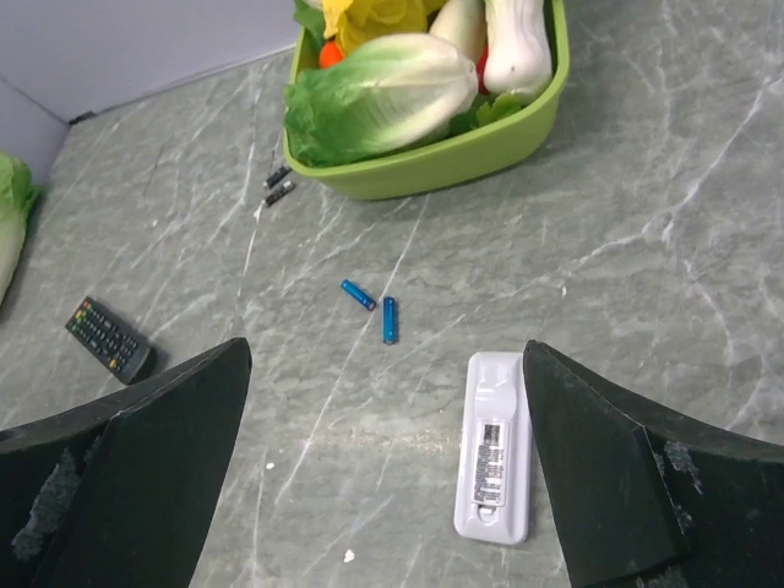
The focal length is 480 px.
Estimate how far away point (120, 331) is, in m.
0.543
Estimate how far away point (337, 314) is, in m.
0.465
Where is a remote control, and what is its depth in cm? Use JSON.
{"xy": [124, 352], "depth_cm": 52.2}
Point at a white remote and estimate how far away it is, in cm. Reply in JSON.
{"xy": [494, 474], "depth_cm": 32.7}
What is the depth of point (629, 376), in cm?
34.3
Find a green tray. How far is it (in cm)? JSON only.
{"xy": [469, 156], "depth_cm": 41.7}
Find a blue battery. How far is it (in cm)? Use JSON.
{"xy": [349, 287], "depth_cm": 46.3}
